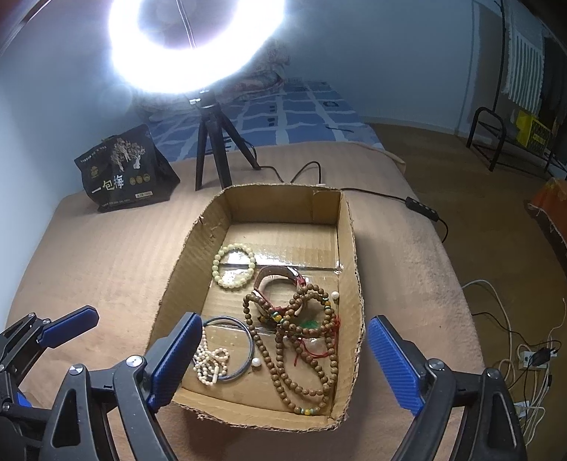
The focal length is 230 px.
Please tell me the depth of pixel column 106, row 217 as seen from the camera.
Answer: About 41.5 cm.
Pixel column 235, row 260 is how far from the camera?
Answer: About 28.8 cm.
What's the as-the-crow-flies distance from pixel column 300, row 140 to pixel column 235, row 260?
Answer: About 39.7 cm.
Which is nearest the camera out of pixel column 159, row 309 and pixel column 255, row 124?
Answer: Pixel column 159, row 309.
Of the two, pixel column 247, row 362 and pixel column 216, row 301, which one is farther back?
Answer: Pixel column 216, row 301.
